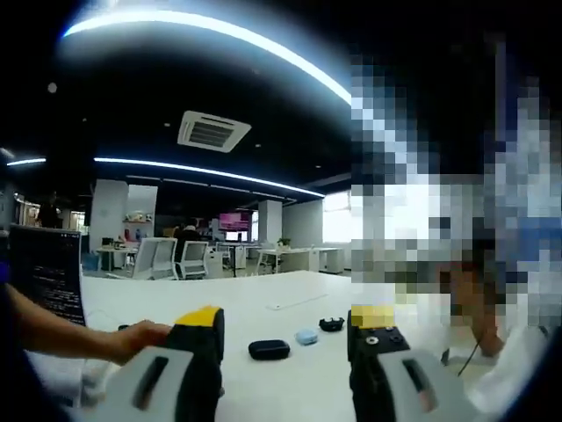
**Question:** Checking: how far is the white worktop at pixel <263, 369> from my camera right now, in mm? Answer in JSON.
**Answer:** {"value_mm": 290}

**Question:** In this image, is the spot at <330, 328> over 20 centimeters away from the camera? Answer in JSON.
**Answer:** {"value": true}

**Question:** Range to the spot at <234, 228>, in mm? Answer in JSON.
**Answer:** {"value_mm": 3386}

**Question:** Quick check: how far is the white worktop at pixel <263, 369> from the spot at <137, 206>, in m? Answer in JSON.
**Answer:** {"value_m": 3.984}

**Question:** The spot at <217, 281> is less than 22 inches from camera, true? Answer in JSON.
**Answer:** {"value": false}

